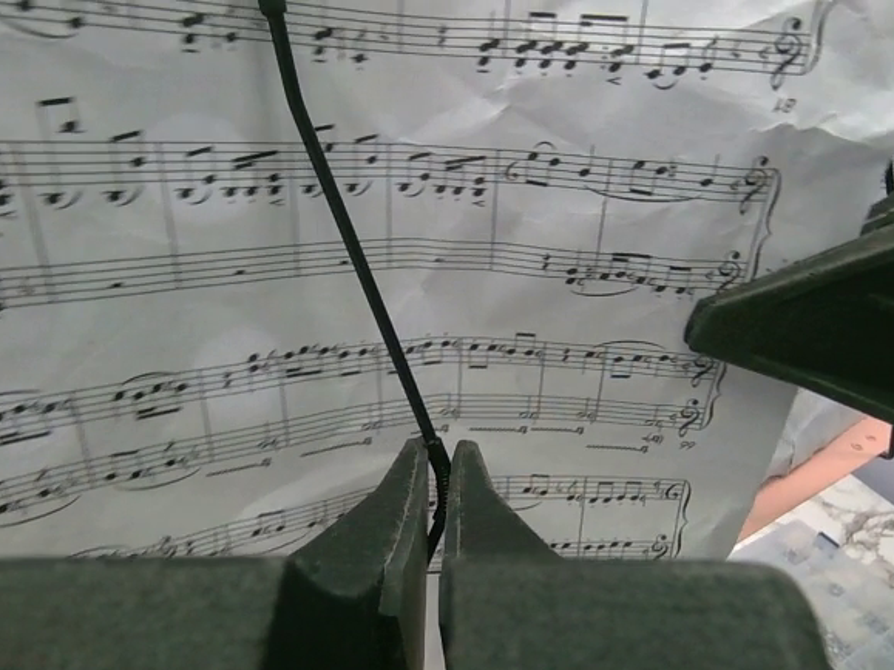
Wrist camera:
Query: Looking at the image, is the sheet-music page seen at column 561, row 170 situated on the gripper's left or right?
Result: right
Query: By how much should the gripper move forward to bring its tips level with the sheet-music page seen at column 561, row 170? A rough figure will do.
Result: 0.04 m
